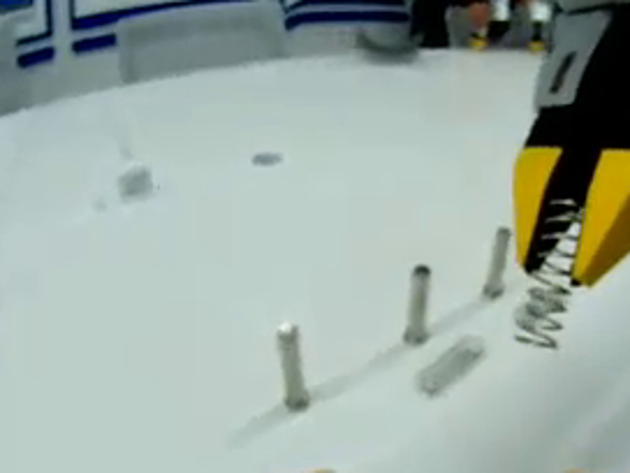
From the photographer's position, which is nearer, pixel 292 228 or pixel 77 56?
pixel 292 228

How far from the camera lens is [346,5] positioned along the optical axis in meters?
2.42

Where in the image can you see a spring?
[547,290]

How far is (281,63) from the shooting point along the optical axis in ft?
3.75

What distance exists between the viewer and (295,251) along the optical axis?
426 mm

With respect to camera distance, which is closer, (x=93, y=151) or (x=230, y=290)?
(x=230, y=290)

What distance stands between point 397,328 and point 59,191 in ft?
1.46

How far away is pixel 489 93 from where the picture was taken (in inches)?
36.81

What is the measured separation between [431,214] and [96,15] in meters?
1.94

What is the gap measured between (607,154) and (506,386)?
7.58 inches

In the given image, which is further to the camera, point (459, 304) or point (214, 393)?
point (459, 304)

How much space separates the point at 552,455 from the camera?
233mm

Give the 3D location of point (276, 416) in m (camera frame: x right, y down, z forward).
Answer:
(-0.026, 0.104, 0.275)

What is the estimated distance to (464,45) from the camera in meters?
1.51

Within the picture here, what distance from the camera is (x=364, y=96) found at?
0.87m

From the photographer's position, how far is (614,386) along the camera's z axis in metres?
0.27

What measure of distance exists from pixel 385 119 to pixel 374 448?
1.925 ft

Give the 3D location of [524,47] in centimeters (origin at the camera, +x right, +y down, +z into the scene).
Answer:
(73.0, -70.2, 158.0)
